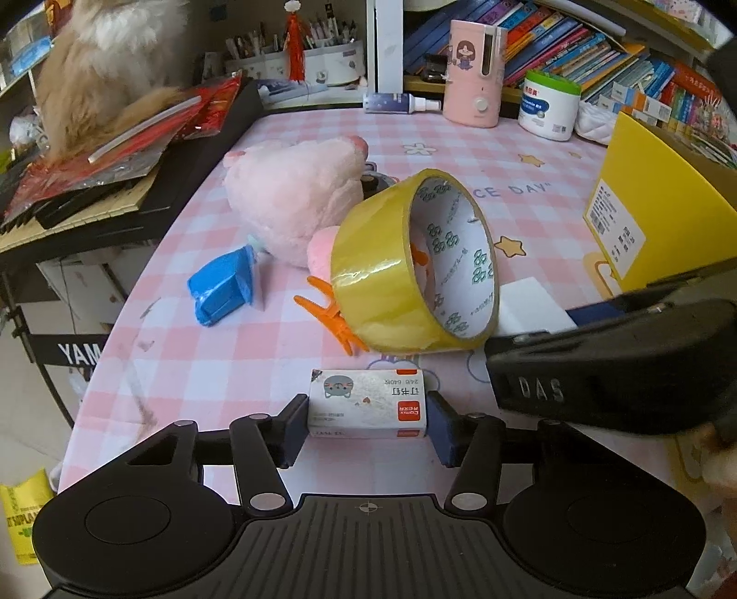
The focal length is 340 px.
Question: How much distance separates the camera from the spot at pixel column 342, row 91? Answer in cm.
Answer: 56.8

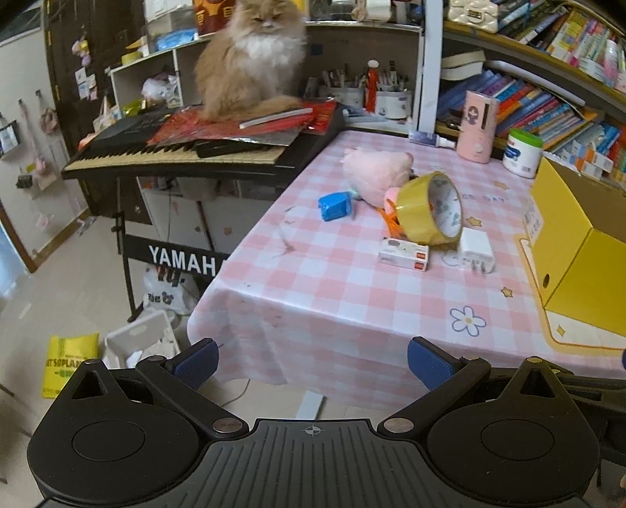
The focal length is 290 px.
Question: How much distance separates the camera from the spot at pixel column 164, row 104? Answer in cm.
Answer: 91.2

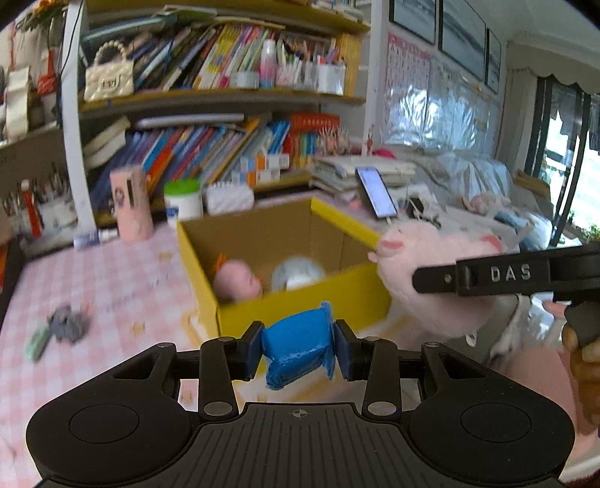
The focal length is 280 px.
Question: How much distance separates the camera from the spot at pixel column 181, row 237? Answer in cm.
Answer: 36.3

